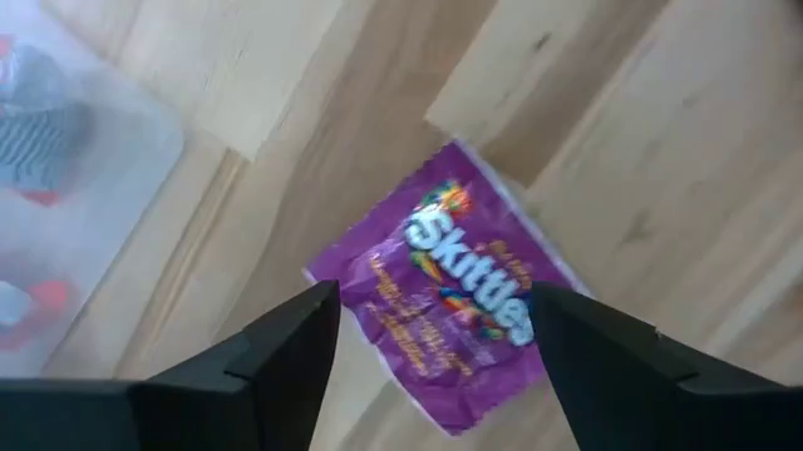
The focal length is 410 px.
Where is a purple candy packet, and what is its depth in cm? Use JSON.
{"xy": [439, 307], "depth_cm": 14.1}
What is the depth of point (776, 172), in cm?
13.2
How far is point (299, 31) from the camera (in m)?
0.14
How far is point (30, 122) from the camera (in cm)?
16.1
